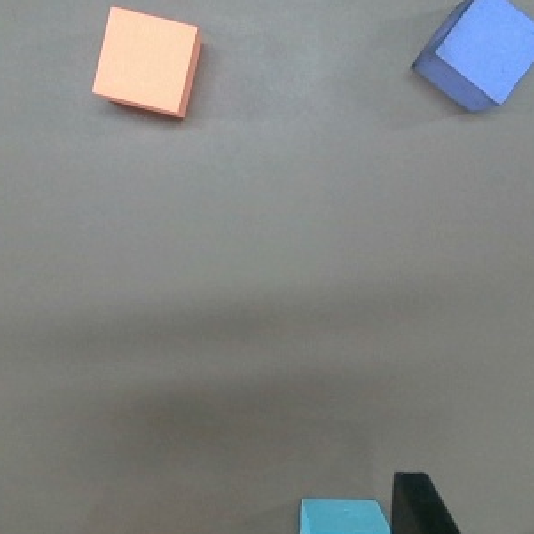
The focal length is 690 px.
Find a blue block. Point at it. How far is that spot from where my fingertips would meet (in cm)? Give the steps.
Where the fingertips would meet: pixel (192, 487), depth ≈ 16.4 cm
Blue block: pixel (488, 43), depth ≈ 45.8 cm
Forward = object depth - fingertip depth = 45.8 - 16.4 = 29.4 cm
Right of the fingertips ≈ 17.9 cm
Down from the fingertips ≈ -18.5 cm
Distance = √(forward² + right² + down²) = √(29.4² + 17.9² + (-18.5)²) = 39.1 cm
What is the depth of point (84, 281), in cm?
53.1
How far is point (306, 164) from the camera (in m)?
0.526
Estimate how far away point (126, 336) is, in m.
0.535
